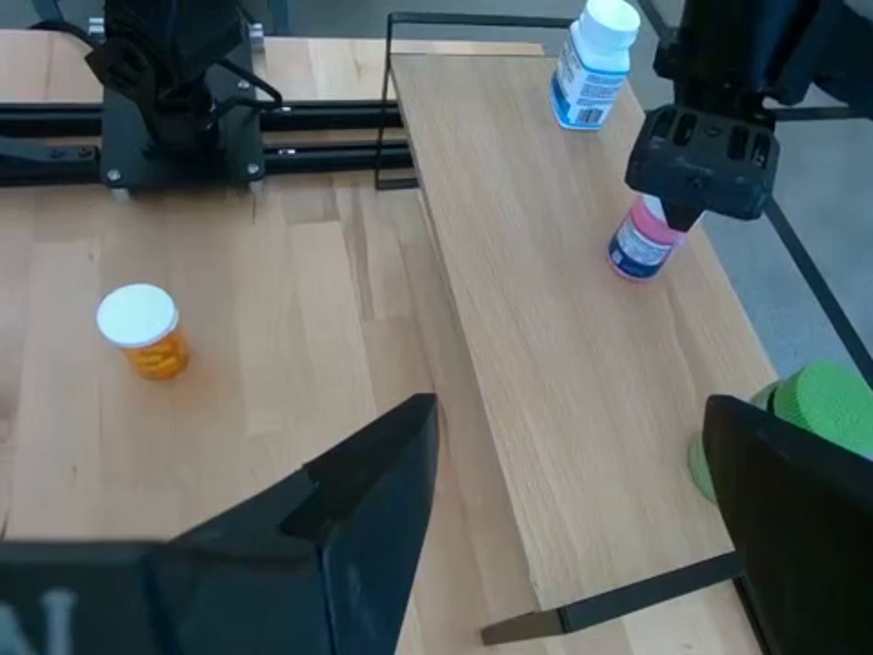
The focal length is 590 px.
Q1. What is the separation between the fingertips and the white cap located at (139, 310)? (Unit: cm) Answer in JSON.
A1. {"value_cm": 37.4}

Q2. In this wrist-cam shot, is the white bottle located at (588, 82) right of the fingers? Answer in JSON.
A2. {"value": true}

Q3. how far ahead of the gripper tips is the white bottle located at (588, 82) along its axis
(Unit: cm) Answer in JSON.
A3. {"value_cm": 34.9}

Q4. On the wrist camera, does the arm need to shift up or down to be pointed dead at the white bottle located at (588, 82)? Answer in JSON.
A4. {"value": "up"}

